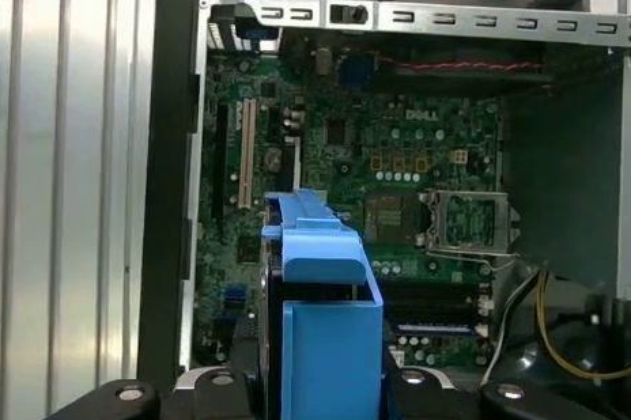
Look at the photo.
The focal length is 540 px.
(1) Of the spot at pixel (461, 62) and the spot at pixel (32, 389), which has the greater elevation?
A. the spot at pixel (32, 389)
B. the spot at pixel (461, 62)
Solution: B.
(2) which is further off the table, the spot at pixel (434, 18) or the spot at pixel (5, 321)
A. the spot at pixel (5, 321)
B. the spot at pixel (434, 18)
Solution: B.
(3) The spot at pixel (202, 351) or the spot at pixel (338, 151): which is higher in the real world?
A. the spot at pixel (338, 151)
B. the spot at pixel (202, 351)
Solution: B.
